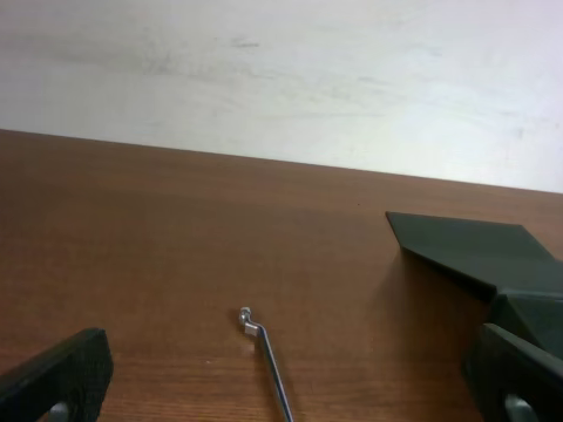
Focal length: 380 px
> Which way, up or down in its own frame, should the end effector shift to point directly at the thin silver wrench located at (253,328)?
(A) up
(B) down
(B) down
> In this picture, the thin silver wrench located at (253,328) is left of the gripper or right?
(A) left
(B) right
(A) left
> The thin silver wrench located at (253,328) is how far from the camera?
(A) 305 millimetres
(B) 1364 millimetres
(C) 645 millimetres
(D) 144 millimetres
(A) 305 millimetres
